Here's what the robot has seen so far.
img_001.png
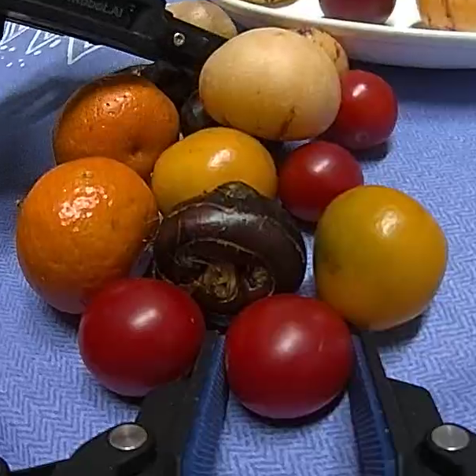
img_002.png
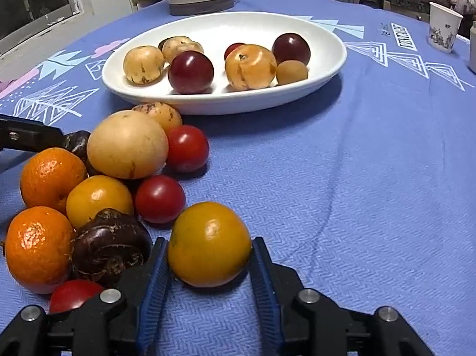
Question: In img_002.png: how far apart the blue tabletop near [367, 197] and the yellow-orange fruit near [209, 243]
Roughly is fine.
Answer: roughly 11 centimeters

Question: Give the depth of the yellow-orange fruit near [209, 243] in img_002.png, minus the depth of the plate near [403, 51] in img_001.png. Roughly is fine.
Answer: -9 centimeters

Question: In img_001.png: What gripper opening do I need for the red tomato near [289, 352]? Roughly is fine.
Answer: roughly 3 centimeters

